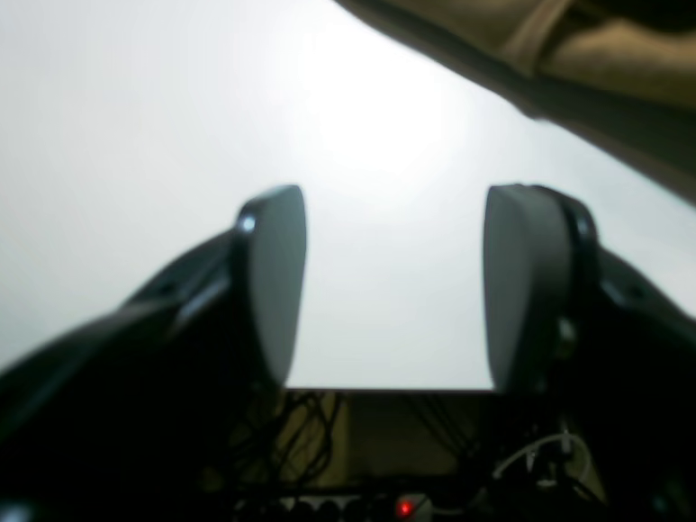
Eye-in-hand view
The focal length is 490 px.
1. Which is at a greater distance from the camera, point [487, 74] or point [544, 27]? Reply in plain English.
Of the two, point [487, 74] and point [544, 27], the farther is point [487, 74].
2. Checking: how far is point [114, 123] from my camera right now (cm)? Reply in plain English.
From the viewpoint of this photo, point [114, 123] is 24.7 centimeters away.
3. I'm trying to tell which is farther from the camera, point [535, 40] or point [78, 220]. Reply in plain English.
Of point [535, 40] and point [78, 220], the more remote from the camera is point [78, 220].
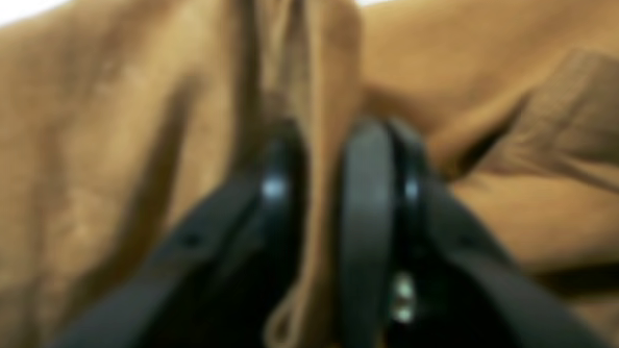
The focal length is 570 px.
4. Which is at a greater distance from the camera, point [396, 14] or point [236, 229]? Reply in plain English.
Of the two, point [396, 14] and point [236, 229], the farther is point [396, 14].
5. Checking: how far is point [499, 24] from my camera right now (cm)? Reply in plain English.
From the viewpoint of this photo, point [499, 24] is 15.5 centimeters away.
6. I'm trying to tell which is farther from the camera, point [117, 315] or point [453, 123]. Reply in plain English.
Of point [117, 315] and point [453, 123], the more remote from the camera is point [453, 123].
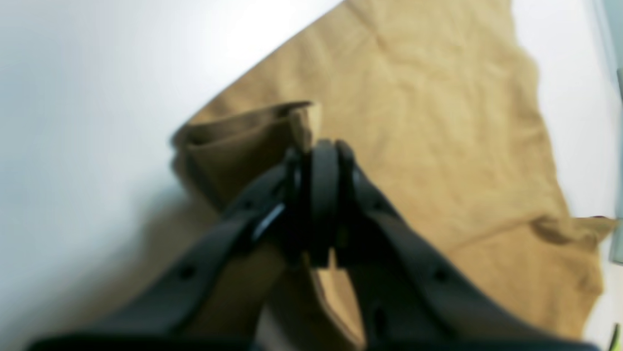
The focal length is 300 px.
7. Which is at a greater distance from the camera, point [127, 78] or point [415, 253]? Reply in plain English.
Of the two, point [127, 78] and point [415, 253], the farther is point [127, 78].
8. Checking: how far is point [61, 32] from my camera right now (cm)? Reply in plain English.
From the viewpoint of this photo, point [61, 32] is 10.3 centimeters away.
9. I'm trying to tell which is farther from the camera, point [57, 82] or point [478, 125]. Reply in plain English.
Of point [57, 82] and point [478, 125], the more remote from the camera is point [478, 125].
